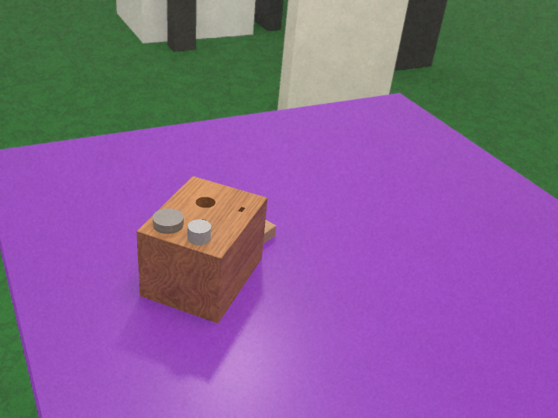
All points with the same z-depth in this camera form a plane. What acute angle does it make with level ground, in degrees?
56 deg
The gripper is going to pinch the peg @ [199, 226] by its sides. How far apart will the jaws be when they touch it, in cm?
1.9 cm
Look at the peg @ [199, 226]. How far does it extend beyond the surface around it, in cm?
1.2 cm
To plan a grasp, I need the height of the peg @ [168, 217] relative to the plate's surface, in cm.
0.8 cm
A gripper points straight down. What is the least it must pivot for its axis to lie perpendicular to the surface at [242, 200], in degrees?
0 deg
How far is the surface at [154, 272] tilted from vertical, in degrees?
0 deg
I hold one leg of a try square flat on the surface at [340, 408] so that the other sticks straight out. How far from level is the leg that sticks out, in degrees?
90 deg
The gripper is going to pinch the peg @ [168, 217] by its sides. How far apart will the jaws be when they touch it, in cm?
2.5 cm
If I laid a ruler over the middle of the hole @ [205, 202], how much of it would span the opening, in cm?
1.7 cm
